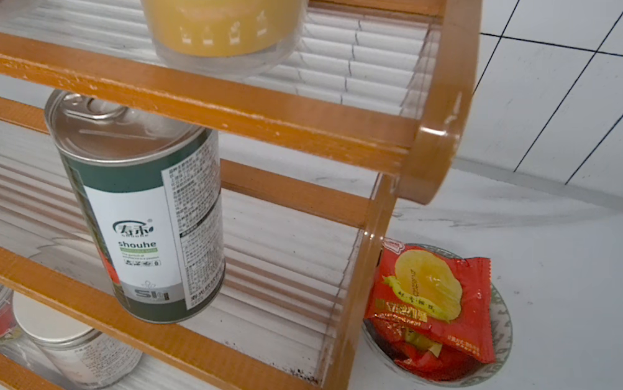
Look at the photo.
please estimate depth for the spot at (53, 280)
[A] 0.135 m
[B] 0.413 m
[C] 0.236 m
C
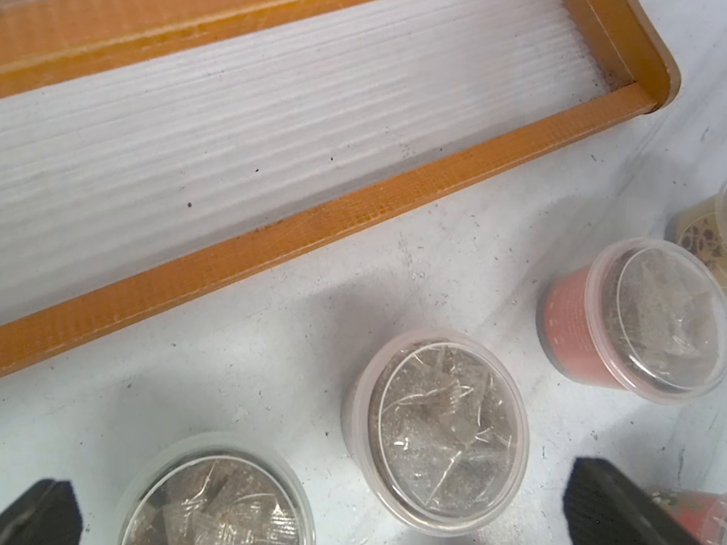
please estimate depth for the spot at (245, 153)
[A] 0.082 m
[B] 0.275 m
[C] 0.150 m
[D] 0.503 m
B
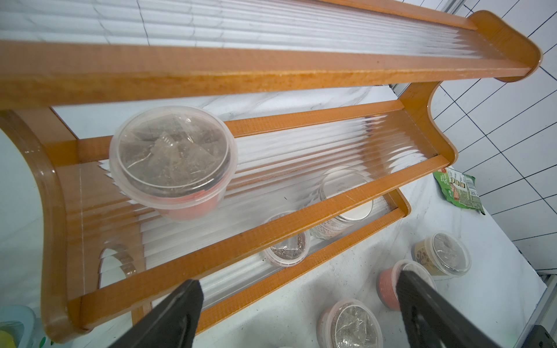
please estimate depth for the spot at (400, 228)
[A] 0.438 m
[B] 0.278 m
A
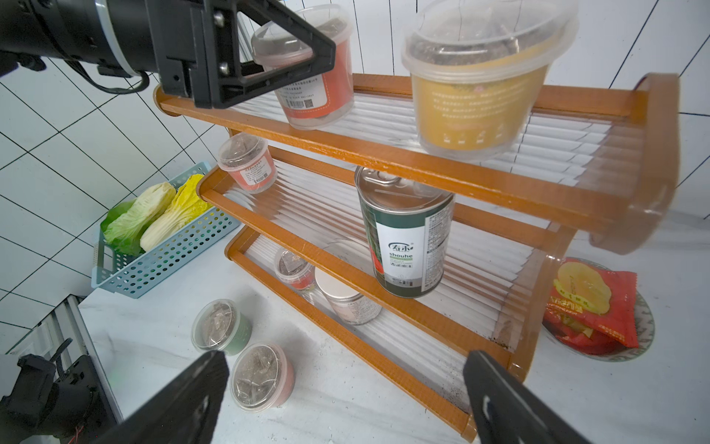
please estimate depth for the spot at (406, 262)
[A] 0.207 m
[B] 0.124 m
A
